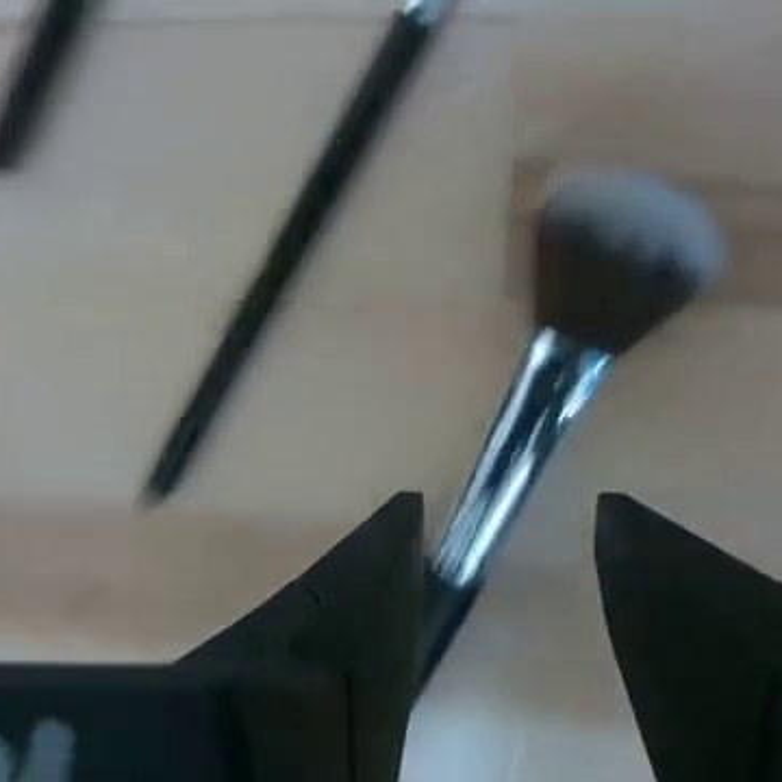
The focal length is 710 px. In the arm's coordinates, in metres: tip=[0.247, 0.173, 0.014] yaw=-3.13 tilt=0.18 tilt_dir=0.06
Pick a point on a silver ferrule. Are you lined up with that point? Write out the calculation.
Silver ferrule: pixel (563, 368)
Spot straight below the gripper: (525, 441)
Offset right in the picture ≈ 0.006 m
Offset up in the picture ≈ 0.015 m
Picture right, in the arm's axes = (cos(yaw), sin(yaw)) = (cos(-3.13), sin(-3.13)) = (-1.000, -0.012)
Picture up, in the arm's axes = (-sin(yaw), cos(yaw)) = (0.012, -1.000)
Move = offset right × picture right + offset up × picture up = 0.006 × (-1.000, -0.012) + 0.015 × (0.012, -1.000) = (-0.006, -0.015) m
New position = tip + move = (0.247, 0.173) + (-0.006, -0.015) = (0.241, 0.158) m
Distance to move = √((-0.006)² + (-0.015)²) = 0.016 m
Lined up (within 0.02 m)? 0.016 < 0.02, so yes
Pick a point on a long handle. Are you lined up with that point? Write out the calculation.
Long handle: pixel (409, 31)
Spot straight below the gripper: (525, 441)
Offset right in the picture ≈ -0.022 m
Offset up in the picture ≈ 0.070 m
Picture right, in the arm's axes = (cos(yaw), sin(yaw)) = (cos(-3.13), sin(-3.13)) = (-1.000, -0.012)
Picture up, in the arm's axes = (-sin(yaw), cos(yaw)) = (0.012, -1.000)
Move = offset right × picture right + offset up × picture up = -0.022 × (-1.000, -0.012) + 0.070 × (0.012, -1.000) = (0.023, -0.070) m
New position = tip + move = (0.247, 0.173) + (0.023, -0.070) = (0.270, 0.103) m
Distance to move = √(0.023² + (-0.070)²) = 0.074 m
Lined up (within 0.02 m)? 0.074 ≥ 0.02, so no
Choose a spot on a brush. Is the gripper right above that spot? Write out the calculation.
Brush: pixel (626, 248)
Spot straight below the gripper: (525, 441)
Offset right in the picture ≈ 0.015 m
Offset up in the picture ≈ 0.037 m
Picture right, in the arm's axes = (cos(yaw), sin(yaw)) = (cos(-3.13), sin(-3.13)) = (-1.000, -0.012)
Picture up, in the arm's axes = (-sin(yaw), cos(yaw)) = (0.012, -1.000)
Move = offset right × picture right + offset up × picture up = 0.015 × (-1.000, -0.012) + 0.037 × (0.012, -1.000) = (-0.015, -0.037) m
New position = tip + move = (0.247, 0.173) + (-0.015, -0.037) = (0.232, 0.136) m
Distance to move = √((-0.015)² + (-0.037)²) = 0.040 m
Lined up (within 0.02 m)? 0.040 ≥ 0.02, so no
